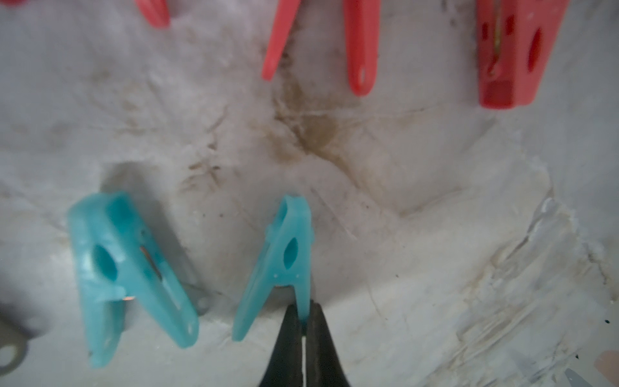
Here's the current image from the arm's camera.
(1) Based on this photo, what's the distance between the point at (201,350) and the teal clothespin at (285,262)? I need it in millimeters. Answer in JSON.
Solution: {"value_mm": 58}
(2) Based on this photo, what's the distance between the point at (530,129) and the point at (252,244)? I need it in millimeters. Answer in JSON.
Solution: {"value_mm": 124}
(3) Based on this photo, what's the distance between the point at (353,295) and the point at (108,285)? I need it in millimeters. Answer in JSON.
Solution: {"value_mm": 91}
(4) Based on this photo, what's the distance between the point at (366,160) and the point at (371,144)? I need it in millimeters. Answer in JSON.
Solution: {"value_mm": 5}
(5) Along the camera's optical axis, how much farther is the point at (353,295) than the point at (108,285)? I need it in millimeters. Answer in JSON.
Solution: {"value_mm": 42}
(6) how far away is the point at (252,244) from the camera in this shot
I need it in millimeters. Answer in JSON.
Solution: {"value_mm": 80}
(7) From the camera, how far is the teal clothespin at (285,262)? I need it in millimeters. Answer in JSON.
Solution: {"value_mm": 76}
